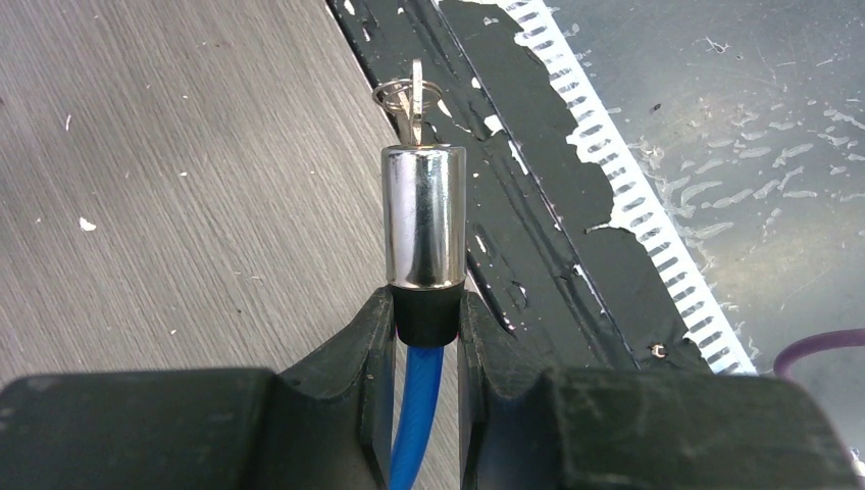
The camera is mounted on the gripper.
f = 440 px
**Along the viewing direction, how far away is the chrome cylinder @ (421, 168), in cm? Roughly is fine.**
12 cm

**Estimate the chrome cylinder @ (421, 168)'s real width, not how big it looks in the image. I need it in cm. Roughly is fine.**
2 cm

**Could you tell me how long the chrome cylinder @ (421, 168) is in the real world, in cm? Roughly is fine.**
4 cm

